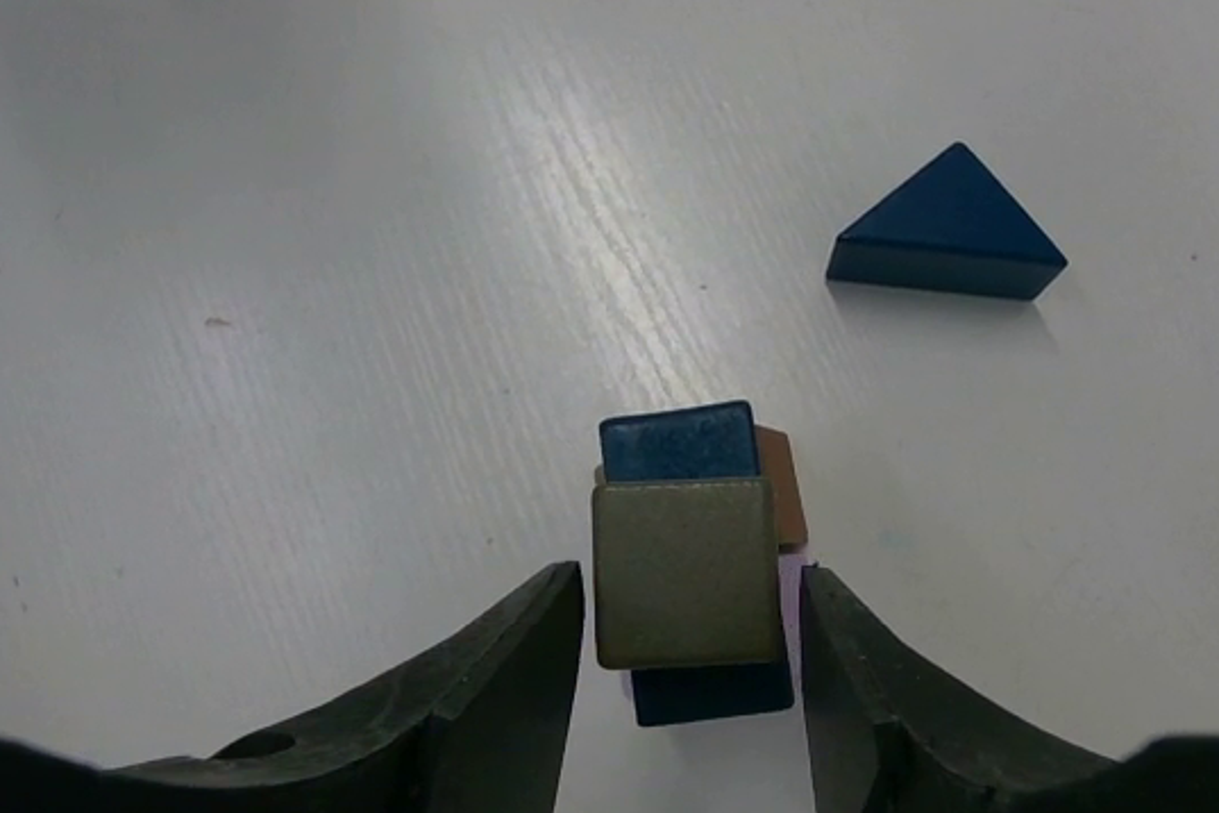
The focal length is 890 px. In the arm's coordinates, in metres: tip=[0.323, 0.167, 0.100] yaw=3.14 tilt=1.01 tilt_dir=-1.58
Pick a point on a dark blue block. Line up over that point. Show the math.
Dark blue block: at (698, 443)
Spot straight below the gripper: (686, 587)
Offset right in the image: about 0.002 m
Offset up in the image: about 0.027 m
Image right, in the arm's axes = (cos(yaw), sin(yaw)) = (cos(3.14), sin(3.14)) = (-1.000, 0.002)
Image up, in the arm's axes = (-sin(yaw), cos(yaw)) = (-0.002, -1.000)
Move = offset right * image right + offset up * image up = 0.002 * (-1.000, 0.002) + 0.027 * (-0.002, -1.000) = (-0.002, -0.027) m
Target = tip + move = (0.323, 0.167) + (-0.002, -0.027) = (0.321, 0.140) m
Length of the move = sqrt((-0.002)^2 + (-0.027)^2) = 0.027 m
Already lined up (within 0.02 m)? 0.027 >= 0.02, so no
